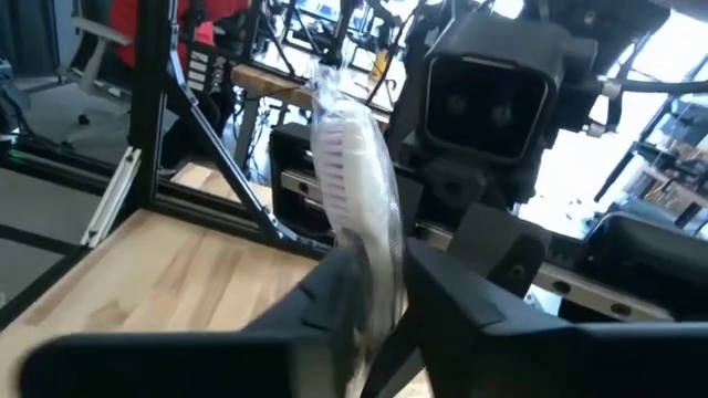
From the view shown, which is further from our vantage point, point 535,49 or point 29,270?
point 29,270

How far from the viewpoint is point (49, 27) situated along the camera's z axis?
2342 mm

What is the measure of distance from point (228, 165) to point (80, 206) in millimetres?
233

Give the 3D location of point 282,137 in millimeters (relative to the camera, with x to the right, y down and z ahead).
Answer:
(-34, -28, 175)

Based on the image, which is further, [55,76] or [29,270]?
[55,76]

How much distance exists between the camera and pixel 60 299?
41.1 centimetres

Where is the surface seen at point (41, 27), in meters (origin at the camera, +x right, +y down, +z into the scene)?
(-2.010, -1.087, 2.318)

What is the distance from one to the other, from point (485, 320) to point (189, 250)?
0.549 meters

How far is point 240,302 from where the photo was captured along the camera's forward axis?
492 mm

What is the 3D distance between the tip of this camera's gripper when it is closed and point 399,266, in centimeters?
0.6

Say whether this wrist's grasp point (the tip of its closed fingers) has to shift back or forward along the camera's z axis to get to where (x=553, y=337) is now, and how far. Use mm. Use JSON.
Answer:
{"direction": "back", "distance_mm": 66}

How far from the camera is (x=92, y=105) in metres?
2.443

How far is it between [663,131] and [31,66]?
5161 millimetres

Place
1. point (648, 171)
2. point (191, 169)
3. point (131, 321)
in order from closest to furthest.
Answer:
point (131, 321)
point (191, 169)
point (648, 171)

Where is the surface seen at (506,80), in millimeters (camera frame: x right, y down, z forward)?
(55, -41, 128)

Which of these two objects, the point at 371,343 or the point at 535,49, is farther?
the point at 535,49

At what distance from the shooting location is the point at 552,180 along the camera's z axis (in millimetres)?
4190

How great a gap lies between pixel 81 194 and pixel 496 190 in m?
0.634

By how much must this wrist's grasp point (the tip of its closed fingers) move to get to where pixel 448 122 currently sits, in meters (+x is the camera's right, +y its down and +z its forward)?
(0.029, -0.048, 0.038)

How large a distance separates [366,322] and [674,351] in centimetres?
7.6

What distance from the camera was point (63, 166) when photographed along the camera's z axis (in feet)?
1.920

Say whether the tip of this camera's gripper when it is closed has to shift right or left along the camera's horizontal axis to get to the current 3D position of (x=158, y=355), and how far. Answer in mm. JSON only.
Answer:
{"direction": "left", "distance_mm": 29}

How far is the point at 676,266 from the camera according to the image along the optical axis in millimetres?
119

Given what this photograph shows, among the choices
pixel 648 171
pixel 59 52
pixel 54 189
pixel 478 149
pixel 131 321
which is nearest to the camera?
pixel 478 149

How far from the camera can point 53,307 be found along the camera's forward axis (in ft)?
1.311

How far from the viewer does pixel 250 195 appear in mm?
570

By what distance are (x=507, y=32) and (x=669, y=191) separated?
392.6cm
